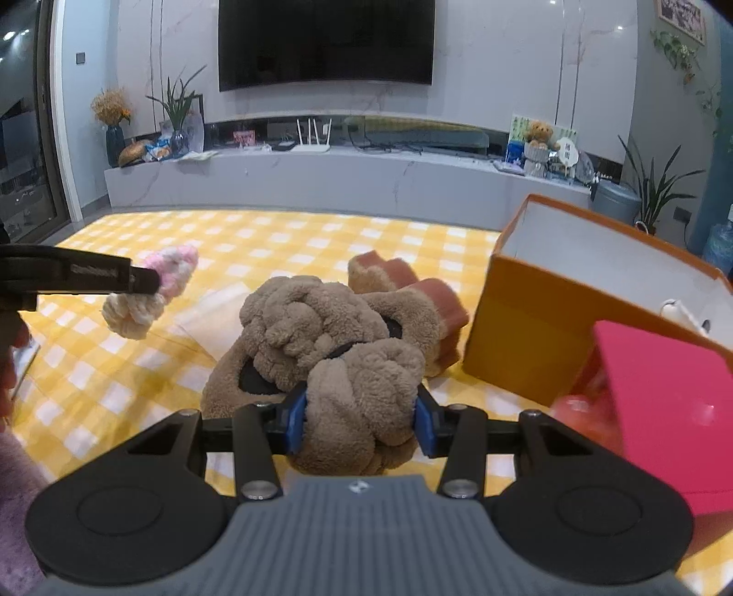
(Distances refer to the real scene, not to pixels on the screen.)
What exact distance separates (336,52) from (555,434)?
190.9cm

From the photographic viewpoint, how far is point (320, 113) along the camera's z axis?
1.71 m

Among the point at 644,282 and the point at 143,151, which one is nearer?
the point at 644,282

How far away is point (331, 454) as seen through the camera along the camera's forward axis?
0.354ft

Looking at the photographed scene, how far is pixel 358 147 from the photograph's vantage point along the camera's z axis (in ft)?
5.58

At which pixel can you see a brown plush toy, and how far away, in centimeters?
(335, 335), 13.8 centimeters

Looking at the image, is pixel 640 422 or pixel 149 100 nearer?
pixel 640 422

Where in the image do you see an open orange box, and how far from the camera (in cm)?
(596, 294), 18.8 cm

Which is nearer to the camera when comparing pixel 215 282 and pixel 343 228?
pixel 215 282

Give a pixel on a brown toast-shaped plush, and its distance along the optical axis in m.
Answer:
(412, 289), 0.252 m

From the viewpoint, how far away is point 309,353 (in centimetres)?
13.6

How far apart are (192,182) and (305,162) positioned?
770 millimetres

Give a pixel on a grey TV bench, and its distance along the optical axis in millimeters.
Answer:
(348, 179), 1657 millimeters

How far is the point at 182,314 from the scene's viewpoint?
0.34m

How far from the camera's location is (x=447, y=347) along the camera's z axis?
0.26 meters

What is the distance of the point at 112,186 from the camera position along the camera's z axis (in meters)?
1.93

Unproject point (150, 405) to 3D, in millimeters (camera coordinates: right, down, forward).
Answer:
(-178, 79, 242)

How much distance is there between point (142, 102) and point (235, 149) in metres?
0.98

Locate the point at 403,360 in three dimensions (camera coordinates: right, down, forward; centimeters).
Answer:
(1.6, 1.8, 12.6)

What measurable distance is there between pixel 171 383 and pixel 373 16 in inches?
72.34

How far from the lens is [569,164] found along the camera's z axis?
4.801ft
